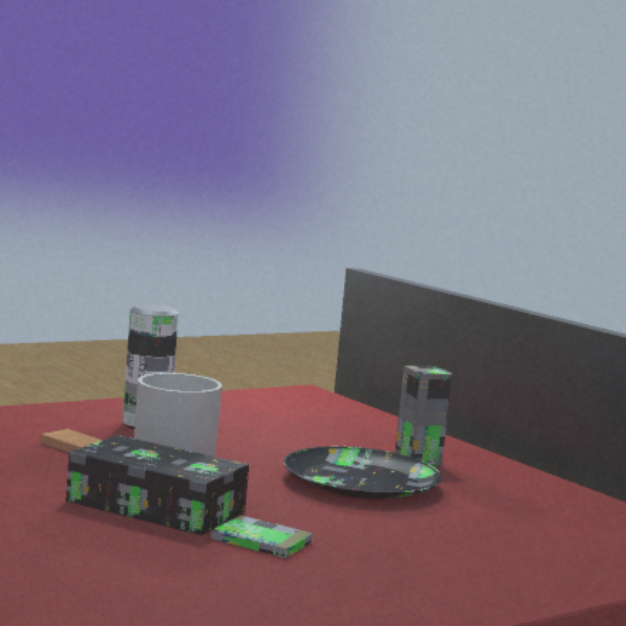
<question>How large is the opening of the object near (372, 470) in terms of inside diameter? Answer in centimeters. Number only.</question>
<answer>15</answer>
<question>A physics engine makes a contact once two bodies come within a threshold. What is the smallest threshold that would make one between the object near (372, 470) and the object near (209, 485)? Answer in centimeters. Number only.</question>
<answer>9</answer>
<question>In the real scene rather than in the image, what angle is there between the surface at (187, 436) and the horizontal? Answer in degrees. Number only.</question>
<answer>89</answer>
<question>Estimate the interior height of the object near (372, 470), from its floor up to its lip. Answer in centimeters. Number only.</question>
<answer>1</answer>
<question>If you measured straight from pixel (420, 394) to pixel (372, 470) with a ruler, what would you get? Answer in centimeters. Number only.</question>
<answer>10</answer>
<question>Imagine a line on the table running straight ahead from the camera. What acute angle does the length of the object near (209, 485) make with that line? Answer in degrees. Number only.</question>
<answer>66</answer>
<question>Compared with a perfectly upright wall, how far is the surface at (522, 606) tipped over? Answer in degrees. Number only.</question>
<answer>90</answer>
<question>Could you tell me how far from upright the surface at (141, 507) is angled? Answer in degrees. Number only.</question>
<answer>0</answer>
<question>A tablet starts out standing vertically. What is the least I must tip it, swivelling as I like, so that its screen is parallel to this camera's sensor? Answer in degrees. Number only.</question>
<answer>9</answer>
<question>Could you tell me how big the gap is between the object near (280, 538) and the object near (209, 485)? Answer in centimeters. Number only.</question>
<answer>1</answer>
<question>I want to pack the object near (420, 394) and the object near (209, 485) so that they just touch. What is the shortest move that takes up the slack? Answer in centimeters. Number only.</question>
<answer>26</answer>
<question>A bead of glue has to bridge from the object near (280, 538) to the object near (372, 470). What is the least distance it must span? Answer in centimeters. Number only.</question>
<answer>12</answer>
